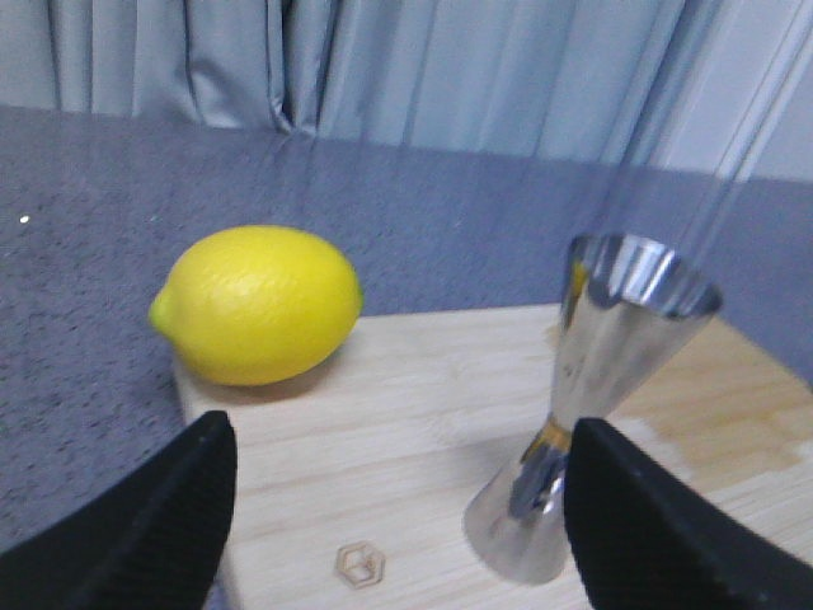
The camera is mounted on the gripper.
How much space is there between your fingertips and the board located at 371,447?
About 15.2 centimetres from the board located at 371,447.

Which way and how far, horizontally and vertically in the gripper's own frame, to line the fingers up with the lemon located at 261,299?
It's 5.5 centimetres to the left and 2.1 centimetres down in the gripper's frame.

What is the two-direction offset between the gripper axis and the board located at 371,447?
The in-plane displacement from the gripper axis to the board located at 371,447 amounts to 1.3 centimetres to the left and 8.6 centimetres down.

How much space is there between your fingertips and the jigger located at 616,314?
About 8.9 centimetres from the jigger located at 616,314.

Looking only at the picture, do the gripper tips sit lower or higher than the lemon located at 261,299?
In the picture, the gripper tips appear lower than the lemon located at 261,299.

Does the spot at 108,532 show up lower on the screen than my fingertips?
Yes.

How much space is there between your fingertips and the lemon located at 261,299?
About 14.2 centimetres from the lemon located at 261,299.

